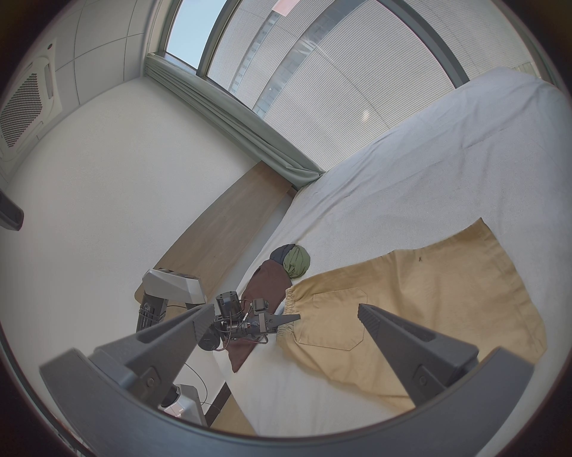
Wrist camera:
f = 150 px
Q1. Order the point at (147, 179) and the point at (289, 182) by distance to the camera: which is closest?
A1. point at (147, 179)

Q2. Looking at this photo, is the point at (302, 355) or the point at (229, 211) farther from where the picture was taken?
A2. point at (229, 211)

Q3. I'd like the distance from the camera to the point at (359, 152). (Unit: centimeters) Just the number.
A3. 92.9

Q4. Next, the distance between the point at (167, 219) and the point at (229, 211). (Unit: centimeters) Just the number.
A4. 43.7

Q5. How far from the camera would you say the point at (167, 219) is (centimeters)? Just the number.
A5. 87.3

